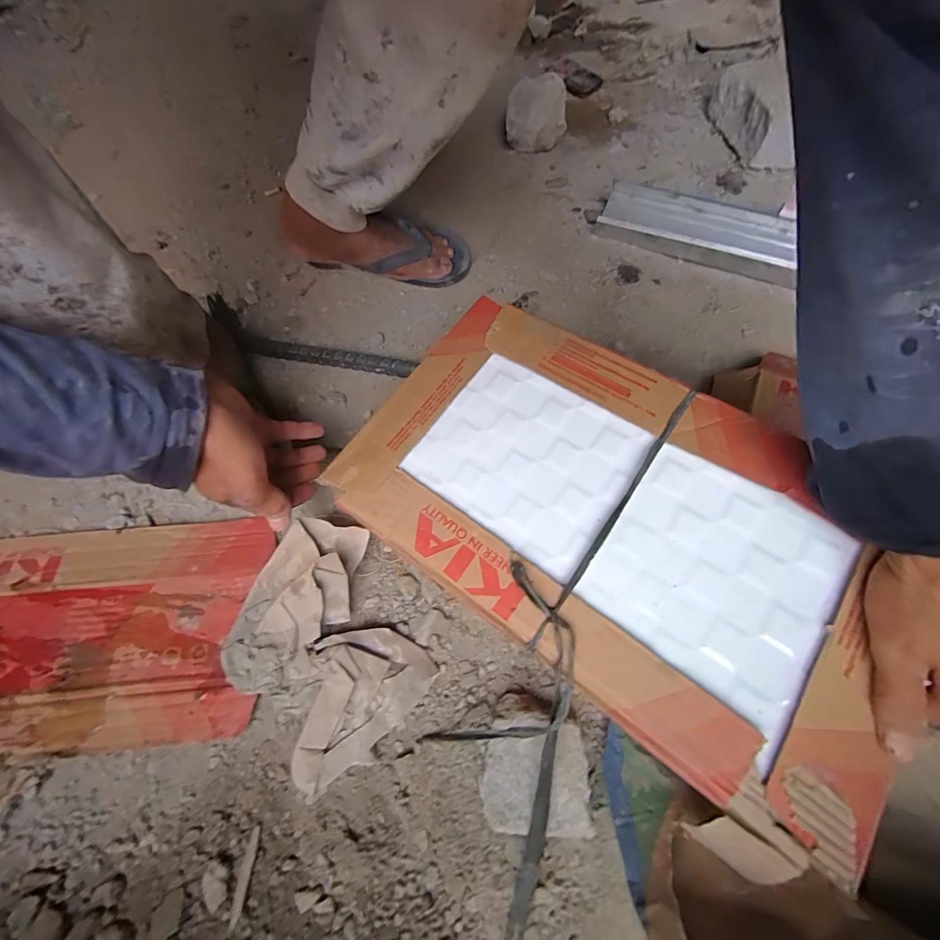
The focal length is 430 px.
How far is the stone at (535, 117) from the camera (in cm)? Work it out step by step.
Endpoints: (537, 75), (536, 152)
Physical span ≈ 13.2 cm
Apparent span = √((537 - 536)² + (152 - 75)²) = 77 px
Depth = focal length × physical span / apparent span = 430 × 13.2 / 77 = 73.7 cm
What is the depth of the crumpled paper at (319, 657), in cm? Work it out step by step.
Endpoints: (283, 535), (403, 727)
Physical span ≈ 20.3 cm
Apparent span = √((403 - 283)² + (727 - 535)²) = 226 px
Depth = focal length × physical span / apparent span = 430 × 20.3 / 226 = 38.6 cm
